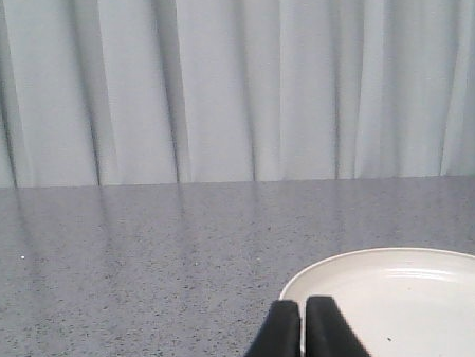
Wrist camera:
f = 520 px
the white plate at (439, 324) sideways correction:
4 inches to the right.
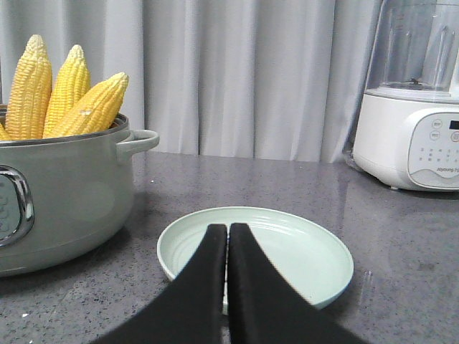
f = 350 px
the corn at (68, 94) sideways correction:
8 inches to the left.
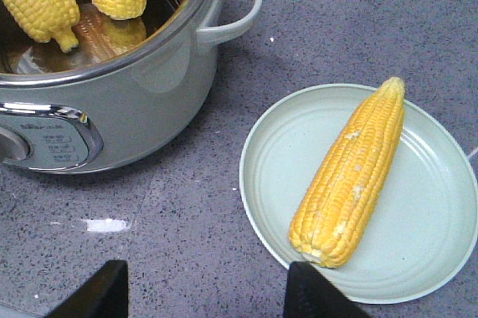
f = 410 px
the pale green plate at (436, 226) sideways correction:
7 inches to the right.
